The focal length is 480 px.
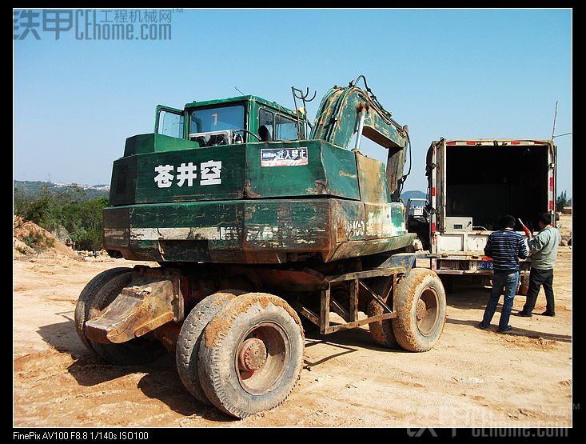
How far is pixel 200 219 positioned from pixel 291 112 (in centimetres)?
225

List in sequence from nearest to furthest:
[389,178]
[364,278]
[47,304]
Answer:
1. [364,278]
2. [389,178]
3. [47,304]

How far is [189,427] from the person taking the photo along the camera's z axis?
3.69m

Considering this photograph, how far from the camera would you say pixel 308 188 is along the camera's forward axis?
4219mm

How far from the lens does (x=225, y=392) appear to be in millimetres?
3723

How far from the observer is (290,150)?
4312 millimetres

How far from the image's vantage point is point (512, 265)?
7074 mm

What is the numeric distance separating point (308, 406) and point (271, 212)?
168 cm

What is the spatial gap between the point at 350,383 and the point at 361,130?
2812mm

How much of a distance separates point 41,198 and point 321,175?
66.7 ft

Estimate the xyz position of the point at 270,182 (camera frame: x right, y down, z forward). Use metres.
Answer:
(-0.20, -0.35, 4.28)

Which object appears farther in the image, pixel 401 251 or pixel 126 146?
pixel 401 251

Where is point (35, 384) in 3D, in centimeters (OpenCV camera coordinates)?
(-244, 154, 458)

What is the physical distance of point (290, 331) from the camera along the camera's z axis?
14.1ft

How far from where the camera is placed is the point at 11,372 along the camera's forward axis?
4.38 meters

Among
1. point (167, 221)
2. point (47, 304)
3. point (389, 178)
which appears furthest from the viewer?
point (47, 304)

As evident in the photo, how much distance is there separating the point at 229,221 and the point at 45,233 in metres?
17.6

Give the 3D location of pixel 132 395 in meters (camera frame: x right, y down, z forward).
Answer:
(-1.44, 1.55, 4.33)

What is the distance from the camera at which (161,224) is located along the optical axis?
4.54m

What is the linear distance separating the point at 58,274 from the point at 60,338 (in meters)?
6.99

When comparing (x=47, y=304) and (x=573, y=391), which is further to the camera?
(x=47, y=304)

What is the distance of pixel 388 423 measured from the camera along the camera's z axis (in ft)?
12.6
